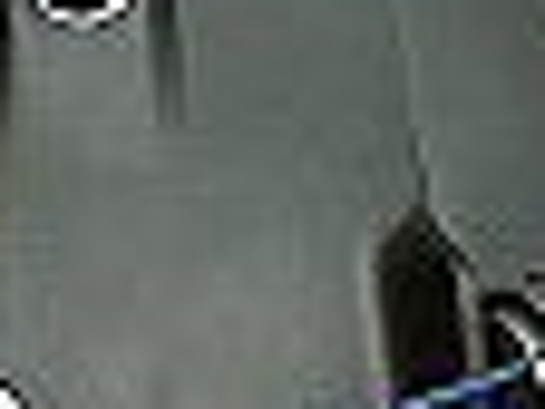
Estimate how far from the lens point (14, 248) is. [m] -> 0.449 m
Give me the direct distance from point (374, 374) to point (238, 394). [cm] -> 6.9 cm
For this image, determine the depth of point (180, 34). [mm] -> 488 mm
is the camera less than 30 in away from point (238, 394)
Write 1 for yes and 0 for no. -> 1
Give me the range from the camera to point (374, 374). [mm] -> 450 mm
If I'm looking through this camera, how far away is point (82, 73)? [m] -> 0.475 m
